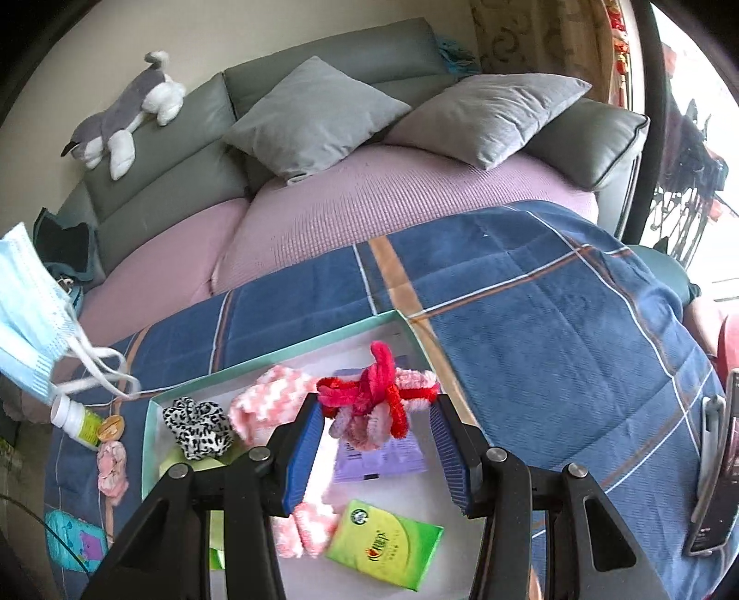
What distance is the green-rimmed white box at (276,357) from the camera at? Roughly 0.246m.
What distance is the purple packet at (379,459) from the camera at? Roughly 0.177m.
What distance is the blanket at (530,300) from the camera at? Roughly 0.241m.
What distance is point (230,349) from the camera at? Roughly 0.297m.
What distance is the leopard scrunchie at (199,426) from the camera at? Roughly 0.183m.
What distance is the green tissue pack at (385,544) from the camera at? Roughly 0.134m.
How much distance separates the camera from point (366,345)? Roughly 0.255m.
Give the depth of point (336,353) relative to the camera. Roughly 0.256m.
